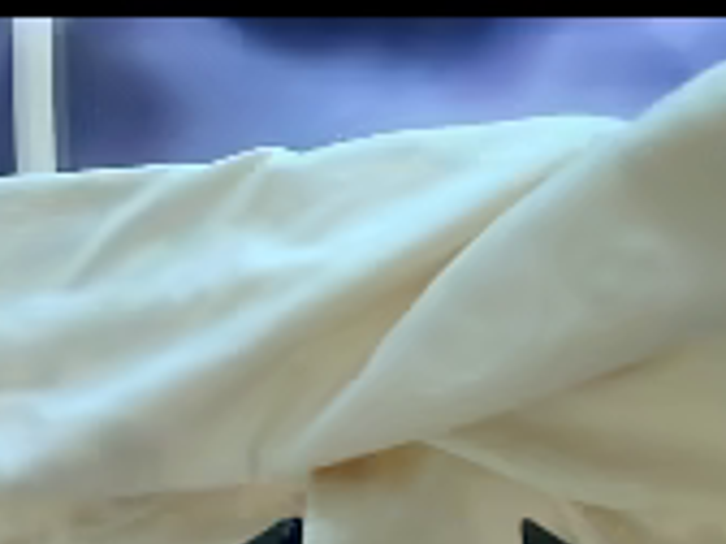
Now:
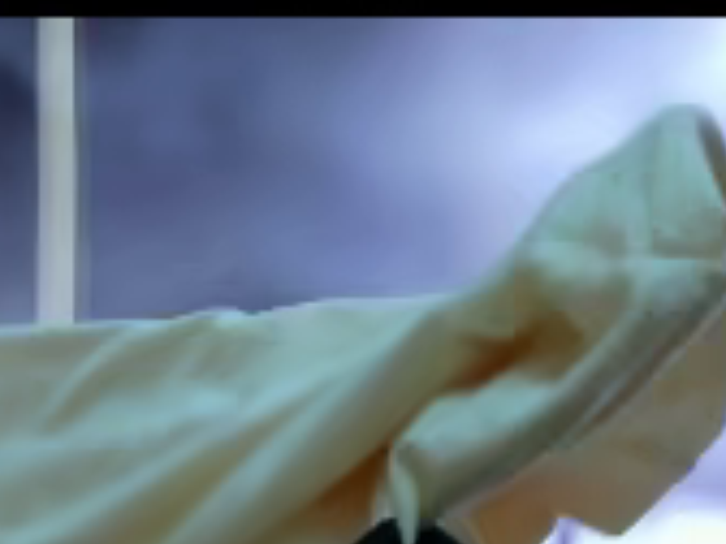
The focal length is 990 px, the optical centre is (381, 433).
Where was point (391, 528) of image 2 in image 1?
on the gripper
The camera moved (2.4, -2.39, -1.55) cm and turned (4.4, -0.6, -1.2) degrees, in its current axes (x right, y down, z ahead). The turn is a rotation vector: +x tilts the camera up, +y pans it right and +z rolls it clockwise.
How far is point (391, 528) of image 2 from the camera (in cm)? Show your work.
In image 1: it moves with the camera, so can't triangulate
Depth by eye ≈ 16.0 cm
